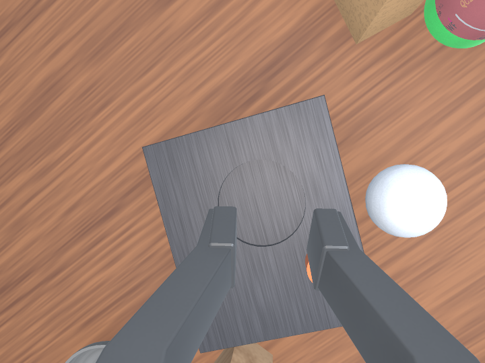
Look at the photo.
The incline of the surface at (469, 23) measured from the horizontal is 90°.
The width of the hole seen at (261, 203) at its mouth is 2.0 inches.
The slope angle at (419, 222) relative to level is 24°.
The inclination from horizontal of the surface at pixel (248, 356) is 90°.
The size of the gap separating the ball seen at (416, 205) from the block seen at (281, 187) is 0.4 inches.
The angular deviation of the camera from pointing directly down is 8°.
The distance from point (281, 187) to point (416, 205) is 2.8 inches.
